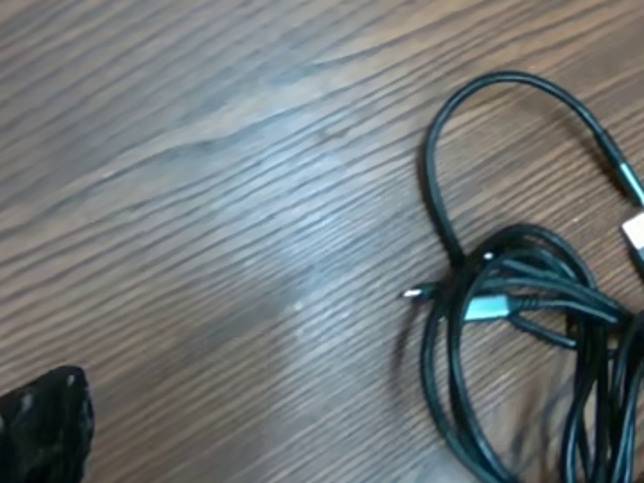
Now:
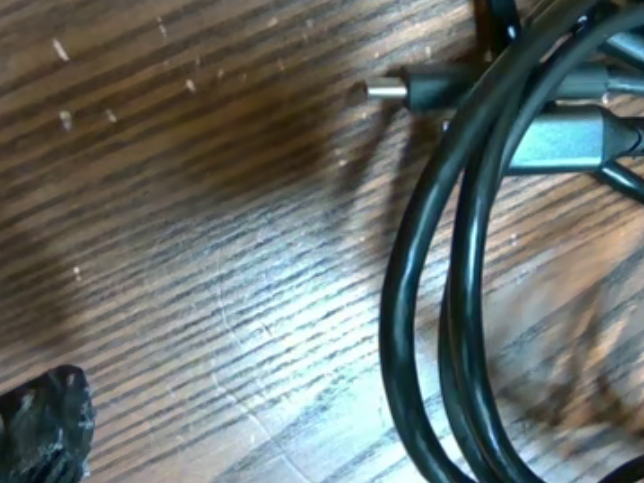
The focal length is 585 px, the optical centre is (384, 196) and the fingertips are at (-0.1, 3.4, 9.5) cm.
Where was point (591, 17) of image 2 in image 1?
[493, 254]
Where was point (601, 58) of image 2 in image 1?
[500, 270]
